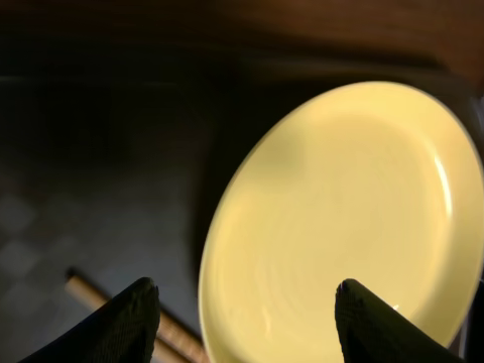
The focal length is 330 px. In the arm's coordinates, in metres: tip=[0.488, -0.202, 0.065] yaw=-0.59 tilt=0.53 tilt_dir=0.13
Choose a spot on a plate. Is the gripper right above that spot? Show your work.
Plate: pixel (354, 201)
Going straight down, the gripper lands at: (185, 238)
Gap right in the image ≈ 0.098 m
Gap up in the image ≈ 0.012 m
Image right, in the arm's axes = (cos(yaw), sin(yaw)) = (cos(-0.59), sin(-0.59)) = (0.831, -0.556)
Image up, in the arm's axes = (-sin(yaw), cos(yaw)) = (0.556, 0.831)
Move = gap right × image right + gap up × image up = 0.098 × (0.831, -0.556) + 0.012 × (0.556, 0.831) = (0.088, -0.045) m
New position = tip + move = (0.488, -0.202) + (0.088, -0.045) = (0.576, -0.247) m
Length of the move = √(0.088² + (-0.045)²) = 0.099 m
Lined up (within 0.02 m)? 0.099 ≥ 0.02, so no
